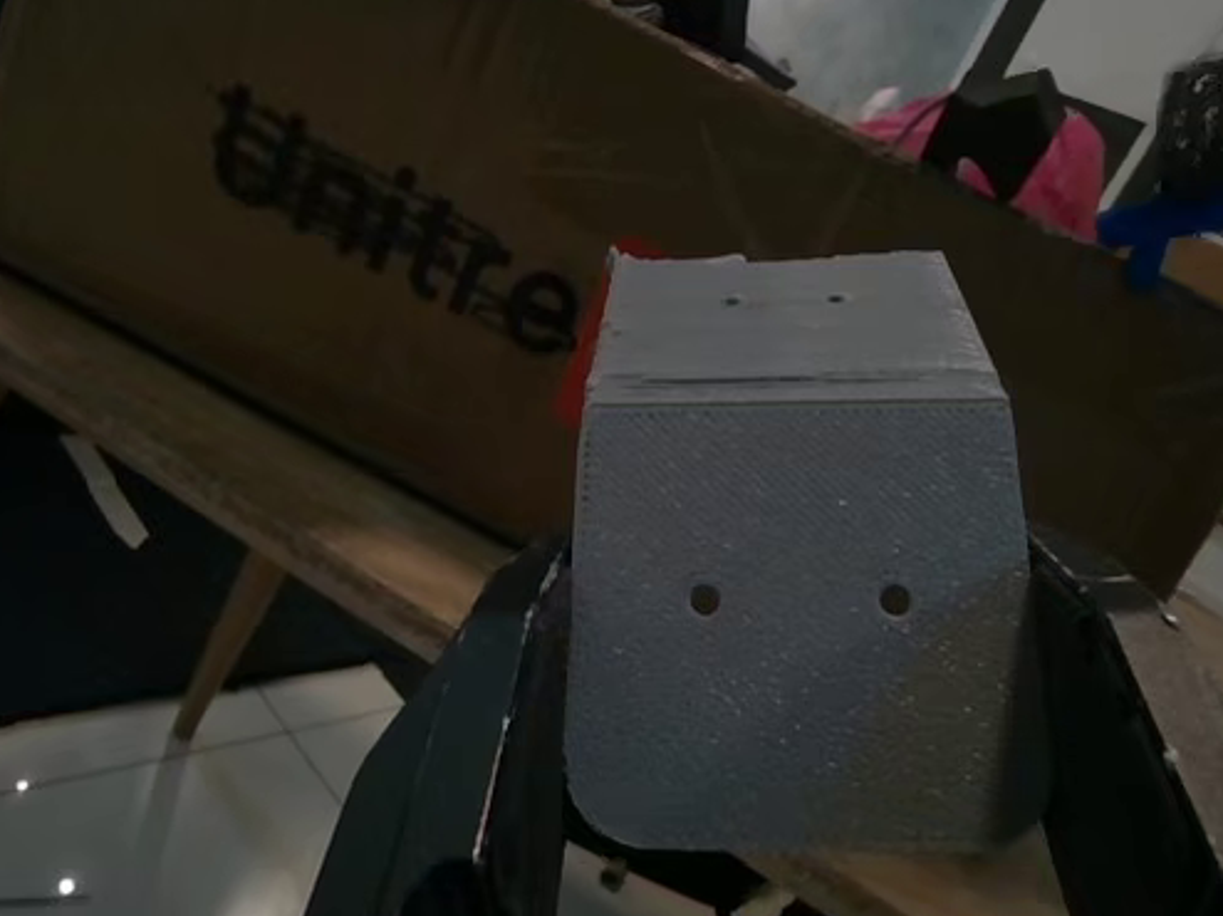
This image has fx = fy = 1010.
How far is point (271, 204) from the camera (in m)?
0.374
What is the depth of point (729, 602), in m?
0.094
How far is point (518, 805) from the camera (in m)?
0.074
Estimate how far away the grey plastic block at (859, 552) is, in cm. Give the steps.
Actual size ~ 4.2 cm
Endpoints: (575, 552), (1026, 552)
Size in the image = 1026 - 575 = 451 px
Depth = focal length * actual size / size in the image = 1010 * 4.2 / 451 = 9.4 cm
